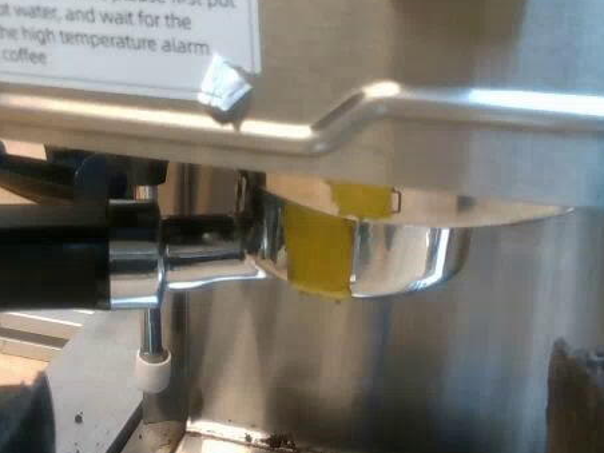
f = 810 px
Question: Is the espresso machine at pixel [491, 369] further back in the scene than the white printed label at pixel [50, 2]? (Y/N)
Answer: Y

